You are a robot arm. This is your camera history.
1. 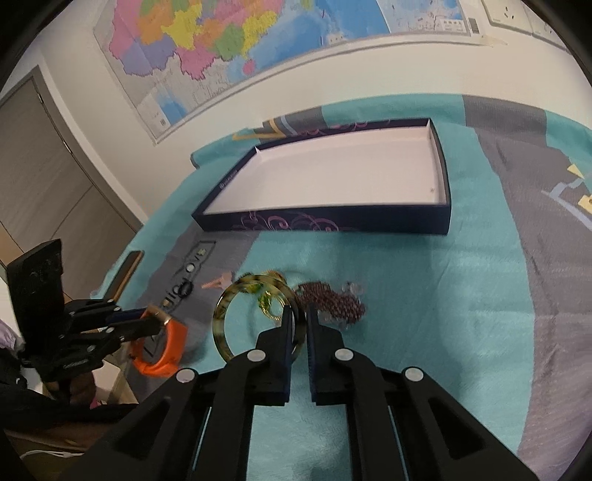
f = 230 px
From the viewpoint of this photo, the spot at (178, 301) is 22.8 centimeters away.
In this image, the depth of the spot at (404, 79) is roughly 25.4 centimeters.
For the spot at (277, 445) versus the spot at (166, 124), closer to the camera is the spot at (277, 445).
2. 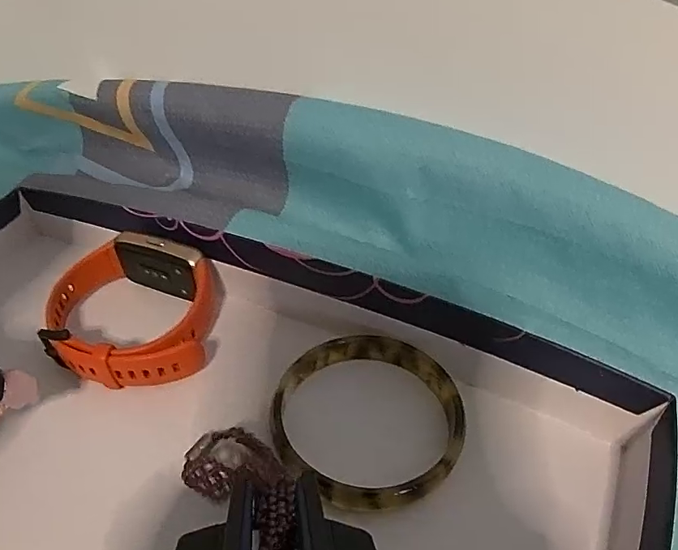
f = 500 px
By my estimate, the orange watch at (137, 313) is 18.6 centimeters from the camera.
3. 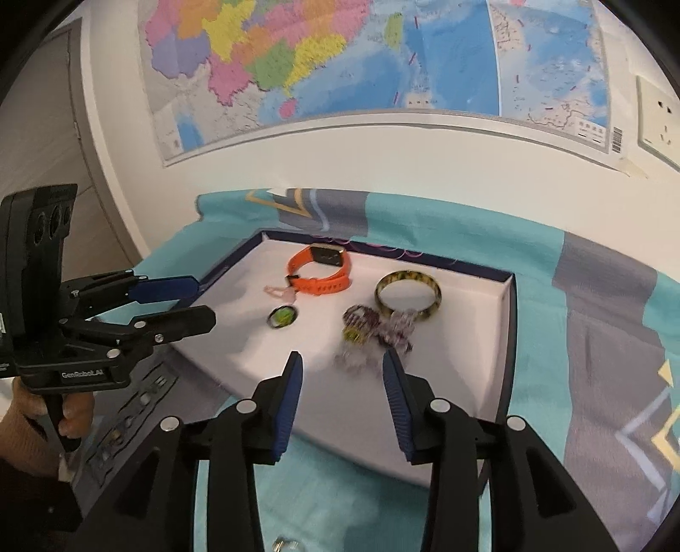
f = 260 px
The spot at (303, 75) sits 25.3 centimeters from the camera.
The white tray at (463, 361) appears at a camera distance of 17.8 centimeters.
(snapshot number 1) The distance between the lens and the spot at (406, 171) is 21.5 centimeters.
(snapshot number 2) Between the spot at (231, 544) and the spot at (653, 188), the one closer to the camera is the spot at (231, 544).
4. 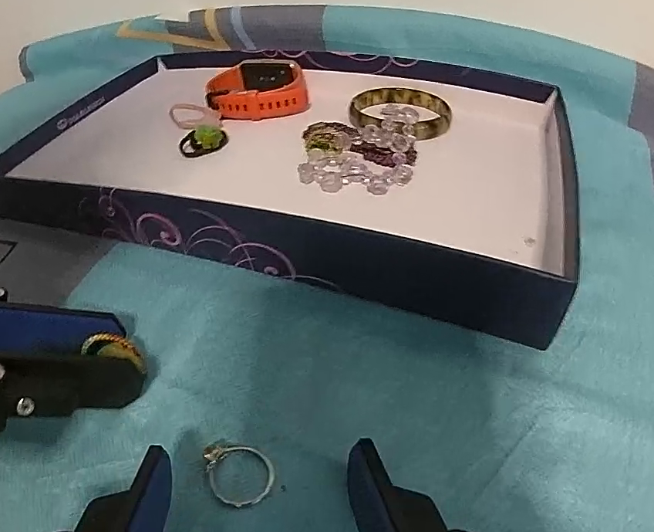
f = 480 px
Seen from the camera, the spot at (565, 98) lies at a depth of 31.6 centimeters.
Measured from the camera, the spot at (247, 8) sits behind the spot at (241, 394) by 24.9 centimeters.
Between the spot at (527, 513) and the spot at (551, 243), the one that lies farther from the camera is the spot at (551, 243).
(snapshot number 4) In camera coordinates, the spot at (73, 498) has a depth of 11.3 centimeters.
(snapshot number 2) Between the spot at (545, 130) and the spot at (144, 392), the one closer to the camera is the spot at (144, 392).
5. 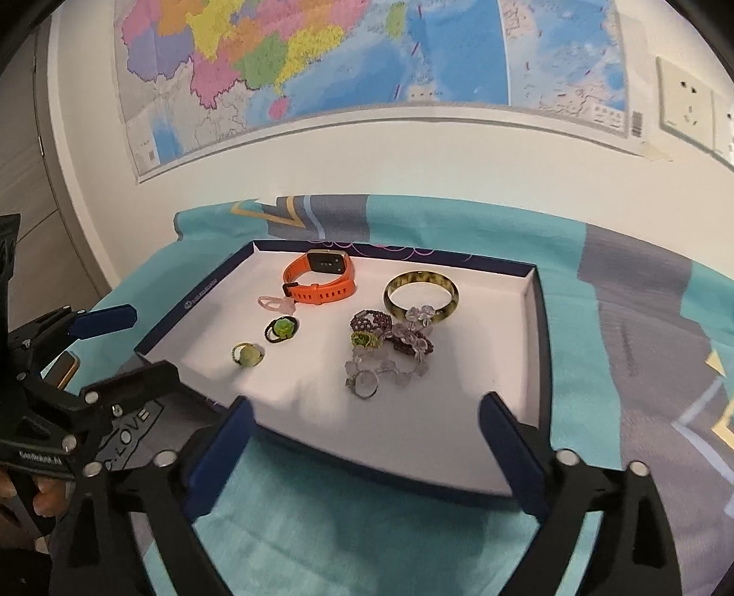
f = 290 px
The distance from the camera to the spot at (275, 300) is 25.9 centimeters.
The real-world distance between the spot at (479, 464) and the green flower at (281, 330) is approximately 16.5 centimeters.
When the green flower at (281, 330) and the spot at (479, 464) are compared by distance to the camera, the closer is the spot at (479, 464).
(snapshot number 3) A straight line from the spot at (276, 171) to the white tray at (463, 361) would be 38.7 centimeters long.
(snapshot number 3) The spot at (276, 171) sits 38.9 centimeters from the camera.
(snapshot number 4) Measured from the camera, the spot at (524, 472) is 11.6 centimeters away.
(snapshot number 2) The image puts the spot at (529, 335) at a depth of 14.7 centimeters.
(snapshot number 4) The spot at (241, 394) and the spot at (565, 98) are 32.5 centimeters apart.
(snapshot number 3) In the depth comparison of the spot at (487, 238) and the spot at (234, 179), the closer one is the spot at (487, 238).
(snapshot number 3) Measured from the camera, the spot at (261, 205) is 42.7 centimeters away.
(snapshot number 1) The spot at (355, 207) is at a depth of 16.7 centimeters.
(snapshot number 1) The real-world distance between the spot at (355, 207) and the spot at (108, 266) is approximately 150.4 centimeters.
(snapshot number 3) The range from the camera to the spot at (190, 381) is 19.8 centimeters.
